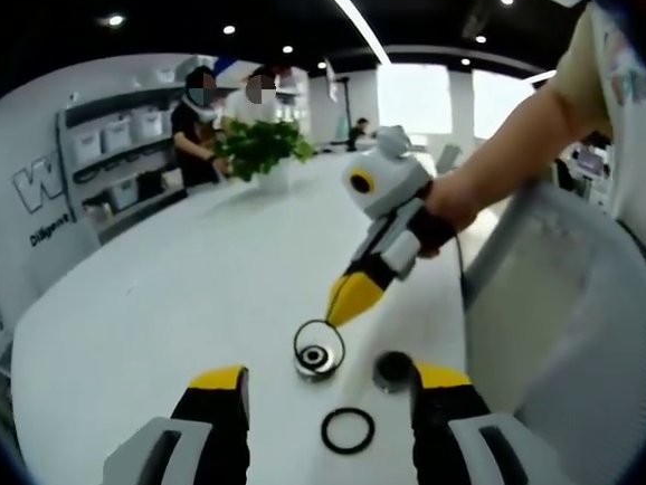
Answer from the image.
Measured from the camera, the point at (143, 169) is 188.9 cm away.
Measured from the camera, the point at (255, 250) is 46.7 cm away.
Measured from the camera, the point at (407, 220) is 19.1 cm away.
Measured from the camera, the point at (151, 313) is 31.2 cm away.
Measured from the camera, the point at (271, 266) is 41.0 cm away.
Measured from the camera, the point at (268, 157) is 76.8 cm away.
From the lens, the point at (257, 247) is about 48.2 cm away.
